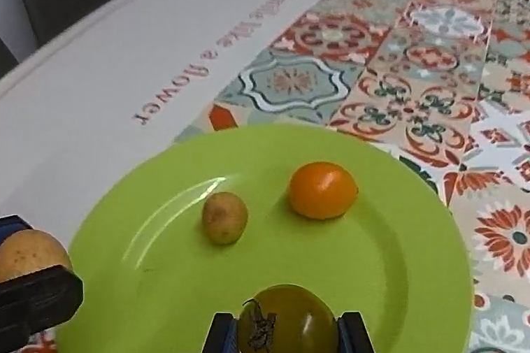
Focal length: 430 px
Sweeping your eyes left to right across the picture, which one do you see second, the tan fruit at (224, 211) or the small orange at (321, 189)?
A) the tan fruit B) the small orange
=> B) the small orange
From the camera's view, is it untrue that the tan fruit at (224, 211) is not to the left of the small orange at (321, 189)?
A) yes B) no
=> A) yes
